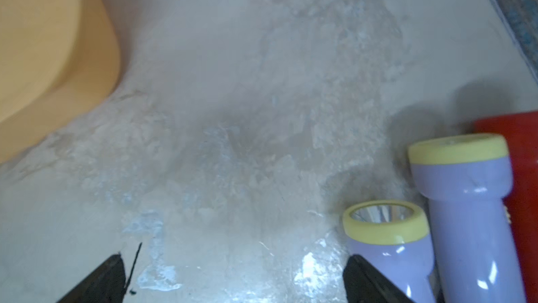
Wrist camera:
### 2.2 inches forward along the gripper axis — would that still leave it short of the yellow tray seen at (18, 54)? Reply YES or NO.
YES

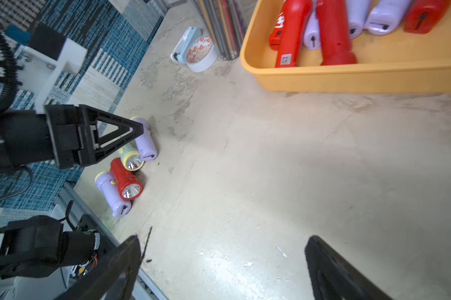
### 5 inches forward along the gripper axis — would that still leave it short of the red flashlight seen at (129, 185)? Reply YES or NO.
YES

